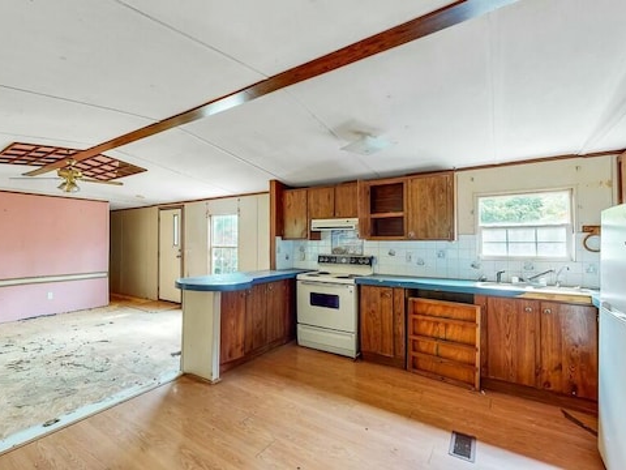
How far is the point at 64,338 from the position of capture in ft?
13.9

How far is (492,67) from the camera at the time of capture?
215 cm

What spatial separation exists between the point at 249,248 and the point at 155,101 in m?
3.38

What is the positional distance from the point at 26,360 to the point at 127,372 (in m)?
1.36

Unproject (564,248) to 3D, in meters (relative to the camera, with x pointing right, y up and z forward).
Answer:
(2.42, -0.13, 3.54)

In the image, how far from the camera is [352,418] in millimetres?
2608

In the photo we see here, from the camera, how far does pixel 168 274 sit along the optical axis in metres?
6.78

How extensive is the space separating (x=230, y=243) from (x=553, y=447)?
4.89 meters

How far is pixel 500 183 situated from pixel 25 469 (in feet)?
15.2

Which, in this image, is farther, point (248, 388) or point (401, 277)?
point (401, 277)

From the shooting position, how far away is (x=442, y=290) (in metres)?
3.41

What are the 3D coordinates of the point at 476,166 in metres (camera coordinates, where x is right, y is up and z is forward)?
(1.75, 0.74, 3.83)

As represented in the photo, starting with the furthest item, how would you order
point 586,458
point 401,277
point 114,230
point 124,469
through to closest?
point 114,230 → point 401,277 → point 586,458 → point 124,469

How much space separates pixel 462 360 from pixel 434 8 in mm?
2907

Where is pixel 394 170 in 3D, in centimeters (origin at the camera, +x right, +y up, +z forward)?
(93, 76, 402)

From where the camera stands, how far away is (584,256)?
3.44 m

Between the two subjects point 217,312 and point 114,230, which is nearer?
point 217,312

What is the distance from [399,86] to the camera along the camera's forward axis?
2.37 metres

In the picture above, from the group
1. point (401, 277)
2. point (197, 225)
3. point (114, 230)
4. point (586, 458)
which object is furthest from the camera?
point (114, 230)

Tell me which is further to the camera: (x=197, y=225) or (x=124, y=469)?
(x=197, y=225)

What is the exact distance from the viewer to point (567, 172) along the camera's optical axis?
11.5ft

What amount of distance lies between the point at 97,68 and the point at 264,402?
2.79 m

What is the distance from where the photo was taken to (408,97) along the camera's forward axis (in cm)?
249
